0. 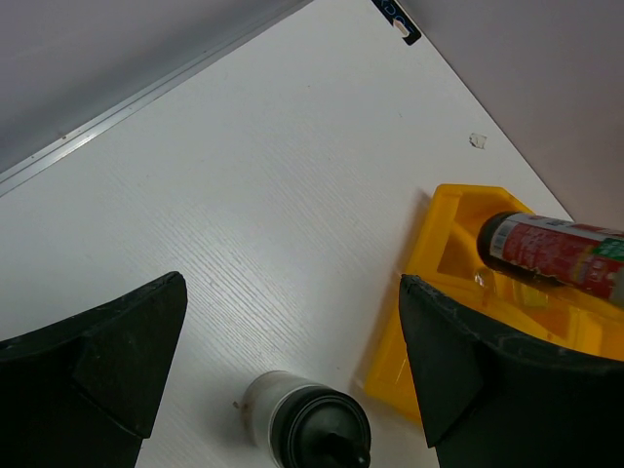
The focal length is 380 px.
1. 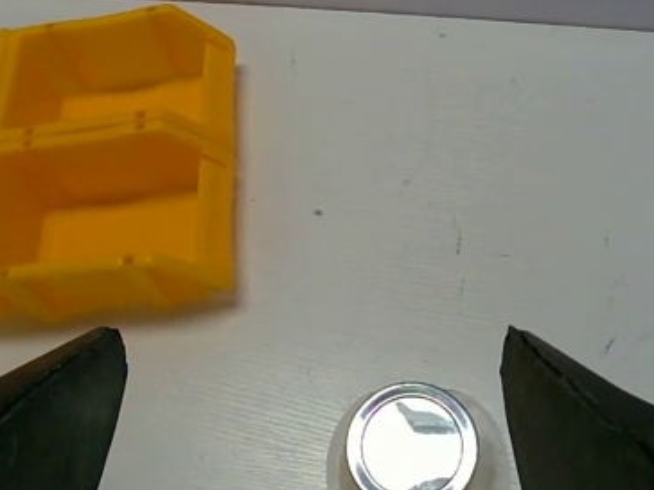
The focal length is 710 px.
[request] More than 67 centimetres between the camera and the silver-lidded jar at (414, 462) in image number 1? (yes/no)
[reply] No.
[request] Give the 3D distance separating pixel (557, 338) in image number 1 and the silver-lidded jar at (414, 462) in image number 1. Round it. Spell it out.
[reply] Eighteen centimetres.
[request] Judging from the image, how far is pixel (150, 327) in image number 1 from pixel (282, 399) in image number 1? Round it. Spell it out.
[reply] Twelve centimetres.
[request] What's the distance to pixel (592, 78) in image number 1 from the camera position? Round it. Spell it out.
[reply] Fifty-eight centimetres.
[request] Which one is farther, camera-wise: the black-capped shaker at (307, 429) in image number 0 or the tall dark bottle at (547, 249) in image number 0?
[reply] The tall dark bottle.
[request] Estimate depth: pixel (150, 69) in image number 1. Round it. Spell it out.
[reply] Sixty-three centimetres.
